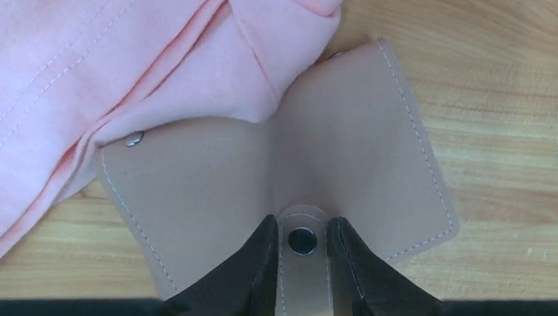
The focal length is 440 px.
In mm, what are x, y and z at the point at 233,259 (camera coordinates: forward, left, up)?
(105, 11, -24)

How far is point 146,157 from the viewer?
0.152 m

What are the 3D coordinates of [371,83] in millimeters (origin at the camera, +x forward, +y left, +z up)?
(146, -31, 25)

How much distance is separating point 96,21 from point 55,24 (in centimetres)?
1.4

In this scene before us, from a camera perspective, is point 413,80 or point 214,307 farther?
point 413,80

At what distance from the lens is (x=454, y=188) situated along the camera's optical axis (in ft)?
0.515

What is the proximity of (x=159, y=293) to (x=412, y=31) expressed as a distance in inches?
5.02

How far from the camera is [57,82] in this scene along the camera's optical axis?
153 mm

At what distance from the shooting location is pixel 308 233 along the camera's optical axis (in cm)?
14.4

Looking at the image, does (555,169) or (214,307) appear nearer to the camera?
(214,307)

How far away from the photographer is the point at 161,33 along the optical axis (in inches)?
5.69

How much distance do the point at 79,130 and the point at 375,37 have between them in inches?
4.22

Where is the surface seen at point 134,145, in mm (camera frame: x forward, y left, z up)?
(152, 49, 4)

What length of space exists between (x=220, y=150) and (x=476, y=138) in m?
0.092

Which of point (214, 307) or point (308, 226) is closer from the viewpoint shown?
point (214, 307)

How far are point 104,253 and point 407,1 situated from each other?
14.5 cm

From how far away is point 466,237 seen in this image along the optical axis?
0.160 meters

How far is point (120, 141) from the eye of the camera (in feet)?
0.502

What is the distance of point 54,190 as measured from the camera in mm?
160

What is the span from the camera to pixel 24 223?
163mm

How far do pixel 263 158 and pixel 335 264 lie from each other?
0.045 metres
